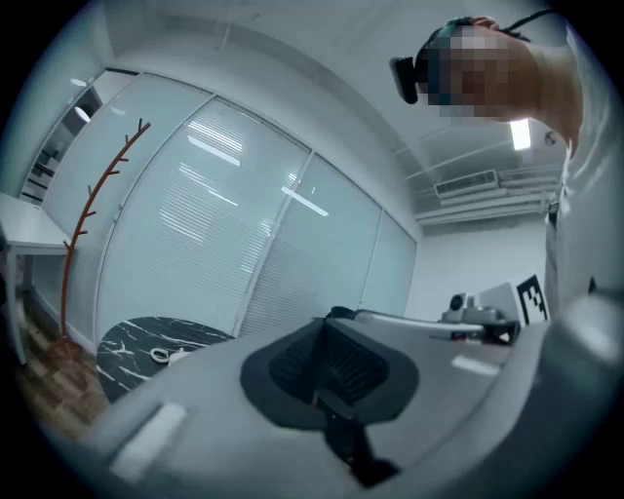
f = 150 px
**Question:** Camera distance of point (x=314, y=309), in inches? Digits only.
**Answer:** 50.4

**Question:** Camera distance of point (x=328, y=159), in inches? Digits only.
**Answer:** 55.0

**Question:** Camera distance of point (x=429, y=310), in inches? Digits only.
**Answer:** 73.5

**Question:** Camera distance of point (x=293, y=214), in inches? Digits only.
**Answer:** 48.2

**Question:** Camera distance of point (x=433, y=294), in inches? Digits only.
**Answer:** 76.0

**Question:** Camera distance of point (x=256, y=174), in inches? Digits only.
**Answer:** 42.5

